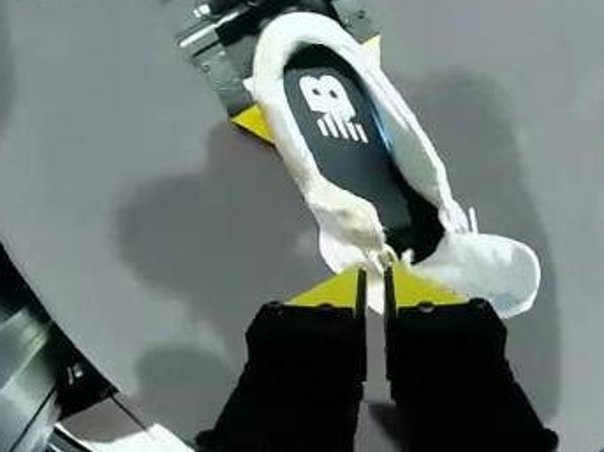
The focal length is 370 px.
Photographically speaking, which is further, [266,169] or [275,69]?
[266,169]

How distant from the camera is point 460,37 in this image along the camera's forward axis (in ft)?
0.920

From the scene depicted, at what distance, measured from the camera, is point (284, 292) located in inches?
13.23

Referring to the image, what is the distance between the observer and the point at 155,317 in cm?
34.1

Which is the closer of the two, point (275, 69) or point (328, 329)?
point (328, 329)

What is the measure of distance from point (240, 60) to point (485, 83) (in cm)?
22.1

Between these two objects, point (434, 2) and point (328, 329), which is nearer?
point (328, 329)

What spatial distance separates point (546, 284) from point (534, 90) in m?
0.217

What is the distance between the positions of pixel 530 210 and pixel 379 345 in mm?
205

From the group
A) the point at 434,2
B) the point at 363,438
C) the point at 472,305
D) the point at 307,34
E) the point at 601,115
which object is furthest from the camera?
the point at 363,438

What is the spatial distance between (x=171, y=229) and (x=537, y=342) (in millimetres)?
418

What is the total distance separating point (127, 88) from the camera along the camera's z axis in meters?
0.284

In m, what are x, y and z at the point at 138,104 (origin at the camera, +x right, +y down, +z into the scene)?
(-0.145, -0.094, 0.288)

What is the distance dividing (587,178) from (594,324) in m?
0.214

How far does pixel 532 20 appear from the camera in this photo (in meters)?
0.275

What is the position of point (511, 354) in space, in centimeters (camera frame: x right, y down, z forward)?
(23.2, 16.7, 37.6)

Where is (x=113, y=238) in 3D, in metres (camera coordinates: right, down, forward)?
(-0.176, 0.021, 0.319)

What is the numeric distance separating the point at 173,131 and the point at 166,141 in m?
0.011

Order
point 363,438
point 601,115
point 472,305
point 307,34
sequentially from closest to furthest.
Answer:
1. point 472,305
2. point 307,34
3. point 601,115
4. point 363,438

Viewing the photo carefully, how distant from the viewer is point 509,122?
0.303 meters

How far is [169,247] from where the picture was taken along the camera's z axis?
0.322 m

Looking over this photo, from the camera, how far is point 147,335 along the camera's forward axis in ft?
1.135

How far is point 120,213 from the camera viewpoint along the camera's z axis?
313 millimetres
